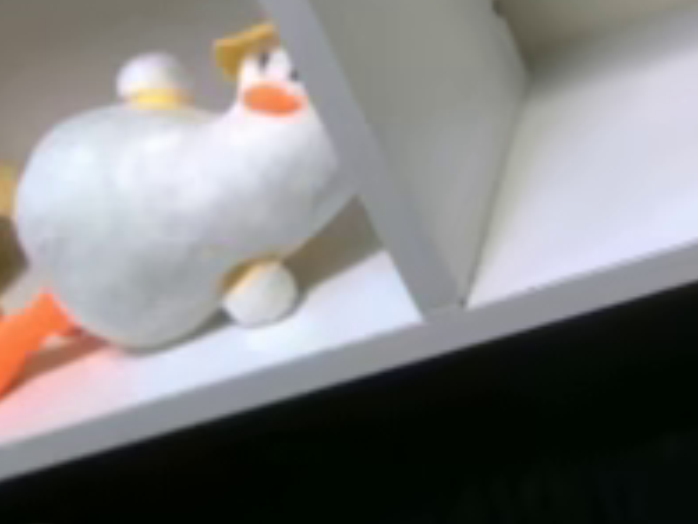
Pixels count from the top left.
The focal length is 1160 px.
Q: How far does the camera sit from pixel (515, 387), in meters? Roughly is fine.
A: 0.44 meters
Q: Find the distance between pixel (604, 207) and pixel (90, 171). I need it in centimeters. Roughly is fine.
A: 15 centimeters
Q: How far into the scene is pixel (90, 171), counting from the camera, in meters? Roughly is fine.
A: 0.37 meters
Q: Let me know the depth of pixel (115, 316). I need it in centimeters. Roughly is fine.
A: 38 centimeters
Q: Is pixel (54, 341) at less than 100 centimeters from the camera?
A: yes
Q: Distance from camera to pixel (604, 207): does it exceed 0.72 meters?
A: no
